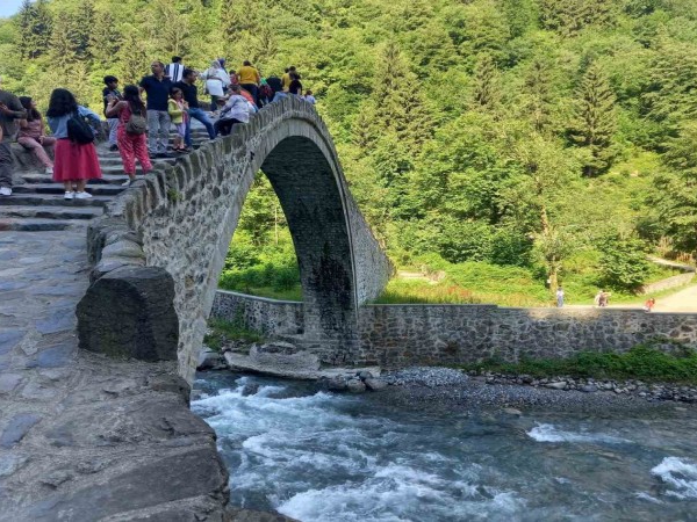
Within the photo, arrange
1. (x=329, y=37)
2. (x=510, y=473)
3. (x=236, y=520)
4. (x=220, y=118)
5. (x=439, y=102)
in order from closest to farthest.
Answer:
(x=236, y=520) < (x=220, y=118) < (x=510, y=473) < (x=439, y=102) < (x=329, y=37)

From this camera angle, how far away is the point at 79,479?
1879 mm

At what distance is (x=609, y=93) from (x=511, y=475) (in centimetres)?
3204

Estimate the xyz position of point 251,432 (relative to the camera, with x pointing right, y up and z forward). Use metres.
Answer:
(-2.22, -3.93, 12.83)

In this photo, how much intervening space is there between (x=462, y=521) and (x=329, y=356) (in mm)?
9026

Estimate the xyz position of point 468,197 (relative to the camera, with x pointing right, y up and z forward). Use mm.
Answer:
(5647, 2968, 25881)

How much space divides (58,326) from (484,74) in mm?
37486

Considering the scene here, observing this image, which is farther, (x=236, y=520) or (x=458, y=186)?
(x=458, y=186)

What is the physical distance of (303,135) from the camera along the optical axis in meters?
12.1

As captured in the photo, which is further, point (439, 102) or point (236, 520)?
point (439, 102)

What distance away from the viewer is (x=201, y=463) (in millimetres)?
1875

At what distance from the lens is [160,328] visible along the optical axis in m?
2.51

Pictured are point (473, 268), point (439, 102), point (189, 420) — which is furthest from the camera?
point (439, 102)

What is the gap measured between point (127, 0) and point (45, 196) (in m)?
69.3

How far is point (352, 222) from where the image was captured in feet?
55.9

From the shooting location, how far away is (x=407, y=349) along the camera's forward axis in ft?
55.4

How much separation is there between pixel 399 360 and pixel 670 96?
29.1 metres

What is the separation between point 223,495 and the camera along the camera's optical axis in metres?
1.73

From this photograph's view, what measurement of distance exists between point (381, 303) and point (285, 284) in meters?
4.59

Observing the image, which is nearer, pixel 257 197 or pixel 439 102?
pixel 257 197

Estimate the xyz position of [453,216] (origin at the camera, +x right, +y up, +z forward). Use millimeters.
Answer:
(4996, 2120, 26198)

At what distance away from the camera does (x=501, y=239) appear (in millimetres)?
23787

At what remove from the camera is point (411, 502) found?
31.1 ft
